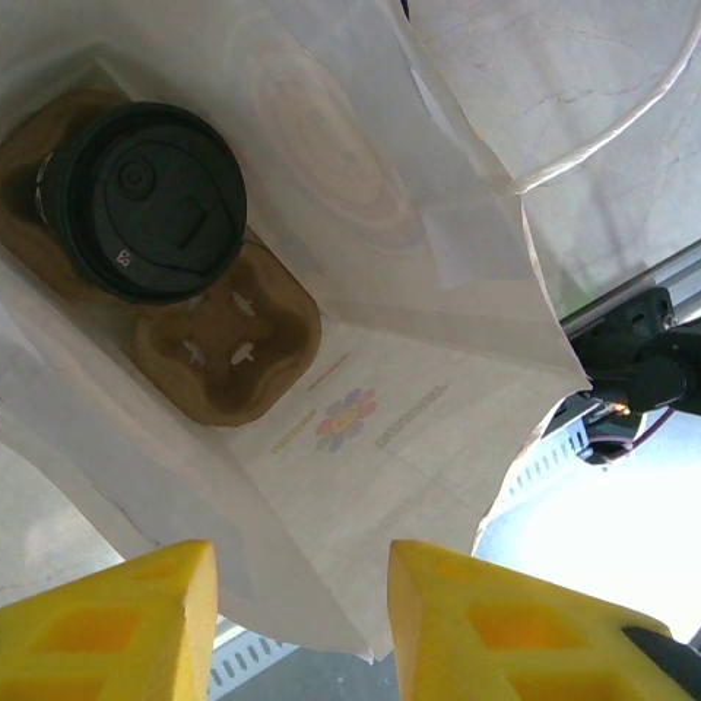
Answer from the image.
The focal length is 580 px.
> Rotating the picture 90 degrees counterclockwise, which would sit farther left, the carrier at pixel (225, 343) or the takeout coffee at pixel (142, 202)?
the takeout coffee
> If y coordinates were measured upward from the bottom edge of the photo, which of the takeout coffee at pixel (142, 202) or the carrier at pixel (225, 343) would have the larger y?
the takeout coffee
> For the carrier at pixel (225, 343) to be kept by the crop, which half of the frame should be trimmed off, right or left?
right
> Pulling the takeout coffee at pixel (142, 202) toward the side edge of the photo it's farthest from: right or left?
right
